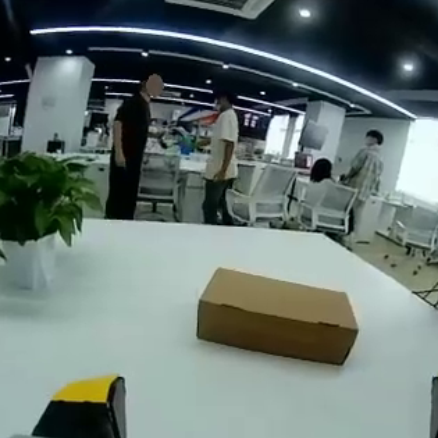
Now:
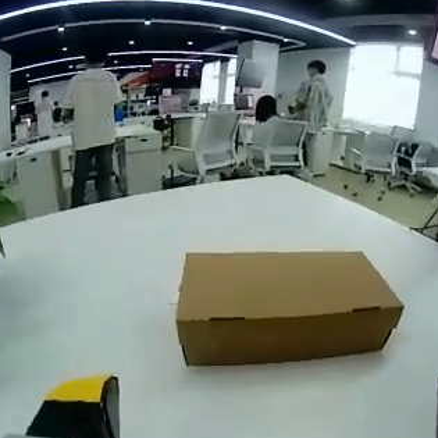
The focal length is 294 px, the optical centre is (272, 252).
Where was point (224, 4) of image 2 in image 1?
[296, 62]
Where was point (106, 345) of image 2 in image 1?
[144, 314]
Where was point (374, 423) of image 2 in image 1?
[317, 408]
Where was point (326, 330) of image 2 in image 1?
[298, 334]
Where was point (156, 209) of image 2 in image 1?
[204, 237]
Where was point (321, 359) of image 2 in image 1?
[294, 359]
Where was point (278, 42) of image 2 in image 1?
[345, 106]
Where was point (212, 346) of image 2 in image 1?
[218, 326]
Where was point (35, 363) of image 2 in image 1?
[87, 311]
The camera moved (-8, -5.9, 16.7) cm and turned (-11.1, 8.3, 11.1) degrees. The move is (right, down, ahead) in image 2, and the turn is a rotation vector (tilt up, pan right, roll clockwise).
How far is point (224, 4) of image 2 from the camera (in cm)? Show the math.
Same point in image 1: (296, 62)
Lens distortion: too large to triangulate
Estimated depth ≈ 307.2 cm
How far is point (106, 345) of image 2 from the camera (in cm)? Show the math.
Same point in image 1: (144, 314)
Lens distortion: too large to triangulate
Estimated depth ≈ 37.0 cm
